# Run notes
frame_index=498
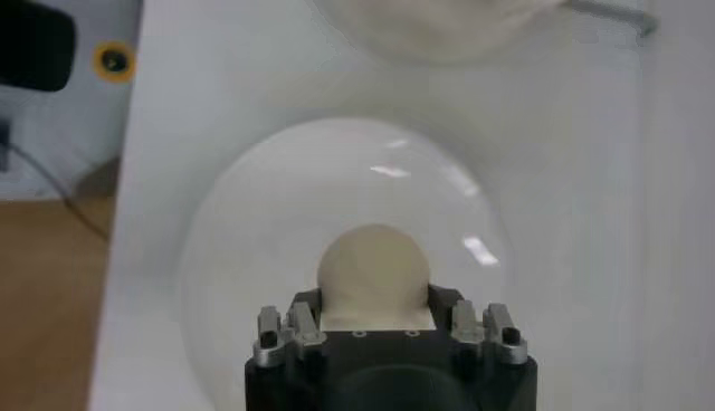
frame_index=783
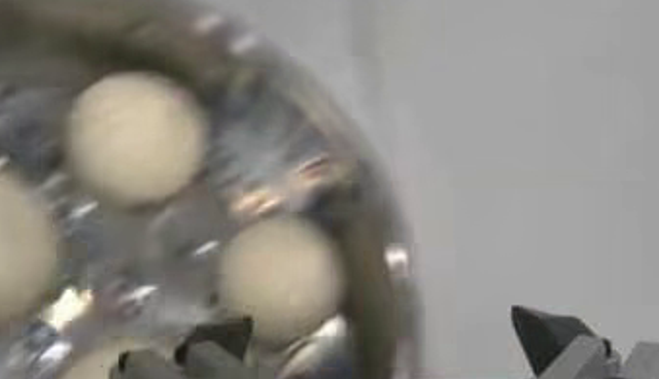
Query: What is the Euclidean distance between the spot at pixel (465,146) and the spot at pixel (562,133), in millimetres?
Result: About 117 mm.
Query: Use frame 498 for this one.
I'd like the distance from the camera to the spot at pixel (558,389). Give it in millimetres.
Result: About 421 mm.
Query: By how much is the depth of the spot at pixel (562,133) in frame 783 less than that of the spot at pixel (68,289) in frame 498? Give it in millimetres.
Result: 397 mm.
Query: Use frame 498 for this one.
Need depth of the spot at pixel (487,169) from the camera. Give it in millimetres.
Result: About 407 mm.
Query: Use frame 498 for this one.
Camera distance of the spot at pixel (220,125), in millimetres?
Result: About 336 mm.
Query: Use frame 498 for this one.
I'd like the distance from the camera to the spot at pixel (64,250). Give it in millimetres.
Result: About 952 mm.
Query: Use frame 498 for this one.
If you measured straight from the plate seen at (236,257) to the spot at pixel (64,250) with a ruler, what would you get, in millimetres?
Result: About 914 mm.
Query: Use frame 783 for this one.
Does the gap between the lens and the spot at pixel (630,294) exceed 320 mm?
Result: Yes.
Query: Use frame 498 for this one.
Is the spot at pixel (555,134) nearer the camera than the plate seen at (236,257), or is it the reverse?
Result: The plate seen at (236,257).
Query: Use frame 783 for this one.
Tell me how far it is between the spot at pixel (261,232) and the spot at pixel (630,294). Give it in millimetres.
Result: About 287 mm.
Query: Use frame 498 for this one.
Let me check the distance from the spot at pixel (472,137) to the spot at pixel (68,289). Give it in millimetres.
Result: About 1077 mm.
